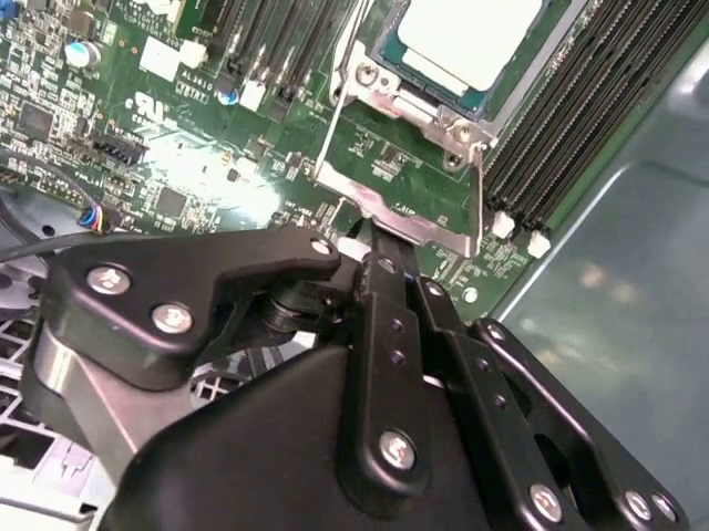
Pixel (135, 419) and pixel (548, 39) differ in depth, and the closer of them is pixel (135, 419).
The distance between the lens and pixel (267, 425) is 2.5 in.
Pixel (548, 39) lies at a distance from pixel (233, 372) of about 8.6 in.
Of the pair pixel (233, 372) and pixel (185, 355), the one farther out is pixel (233, 372).
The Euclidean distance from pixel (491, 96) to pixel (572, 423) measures 5.1 in.
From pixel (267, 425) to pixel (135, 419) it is 0.7 in.
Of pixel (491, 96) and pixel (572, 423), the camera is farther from pixel (491, 96).
